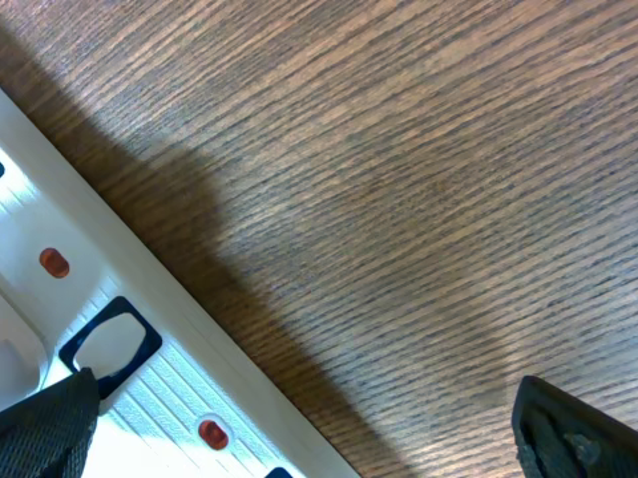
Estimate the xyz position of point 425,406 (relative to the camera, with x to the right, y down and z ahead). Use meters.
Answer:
(0.027, 0.042, 0.109)

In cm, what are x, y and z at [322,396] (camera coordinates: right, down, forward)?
(0.1, 4.2, 11.4)

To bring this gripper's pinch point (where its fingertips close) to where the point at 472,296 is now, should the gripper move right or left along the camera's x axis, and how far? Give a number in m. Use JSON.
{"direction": "right", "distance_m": 0.038}

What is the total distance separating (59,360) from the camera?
100 mm

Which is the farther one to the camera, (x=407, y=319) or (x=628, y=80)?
(x=407, y=319)

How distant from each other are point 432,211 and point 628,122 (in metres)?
0.041

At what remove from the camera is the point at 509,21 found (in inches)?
3.39

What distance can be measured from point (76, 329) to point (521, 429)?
10.3 cm

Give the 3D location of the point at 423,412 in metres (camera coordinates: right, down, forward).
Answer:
(0.026, 0.044, 0.109)

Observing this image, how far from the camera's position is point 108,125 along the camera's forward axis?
4.31 inches

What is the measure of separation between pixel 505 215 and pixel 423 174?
2.0cm

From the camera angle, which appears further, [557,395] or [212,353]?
[212,353]

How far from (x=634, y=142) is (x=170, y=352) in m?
0.109

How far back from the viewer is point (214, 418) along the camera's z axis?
0.101 meters

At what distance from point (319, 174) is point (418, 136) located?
0.93 inches

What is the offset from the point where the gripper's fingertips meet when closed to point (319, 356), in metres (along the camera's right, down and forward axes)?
(0.003, -0.004, 0.017)

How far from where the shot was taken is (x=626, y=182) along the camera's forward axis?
89 mm

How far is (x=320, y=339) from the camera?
0.362 ft

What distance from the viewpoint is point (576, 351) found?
0.098 m

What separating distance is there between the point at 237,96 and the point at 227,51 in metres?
0.010

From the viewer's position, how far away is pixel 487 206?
0.095 m

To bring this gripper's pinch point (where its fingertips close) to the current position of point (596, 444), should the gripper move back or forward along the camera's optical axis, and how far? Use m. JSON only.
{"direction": "back", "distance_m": 0.025}

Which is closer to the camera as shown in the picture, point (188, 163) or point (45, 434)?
point (45, 434)

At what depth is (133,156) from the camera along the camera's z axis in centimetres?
11.0

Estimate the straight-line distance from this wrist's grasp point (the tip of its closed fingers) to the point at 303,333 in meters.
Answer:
0.019
